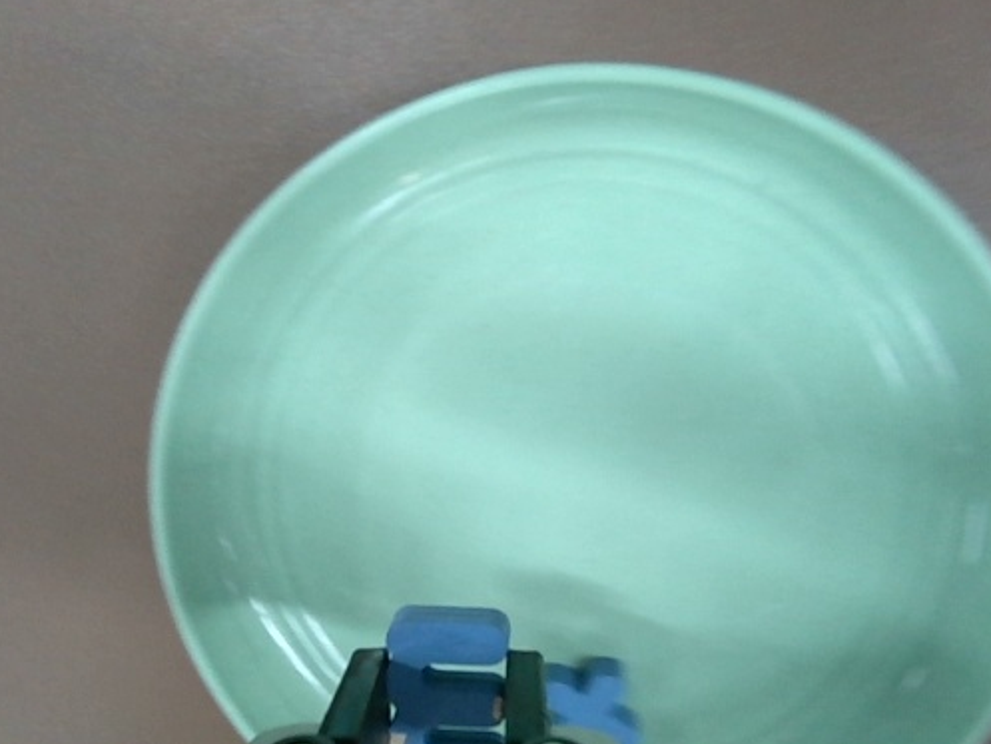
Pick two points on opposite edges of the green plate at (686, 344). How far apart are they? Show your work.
True span ≈ 13.9 cm
Edges: (582, 655), (687, 74)
Span in pixels = √((687 − 582)² + (655 − 74)²) = 590 px
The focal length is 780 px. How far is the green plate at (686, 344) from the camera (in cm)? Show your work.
Distance from the camera = focal length × true span ÷ span in pixels = 780 × 13.9 ÷ 590 = 18.4 cm
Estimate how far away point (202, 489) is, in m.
0.19
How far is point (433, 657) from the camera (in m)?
0.15
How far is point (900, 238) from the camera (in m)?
0.15
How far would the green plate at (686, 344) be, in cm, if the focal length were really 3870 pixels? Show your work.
Distance from the camera = focal length × true span ÷ span in pixels = 3870 × 13.9 ÷ 590 = 91.2 cm
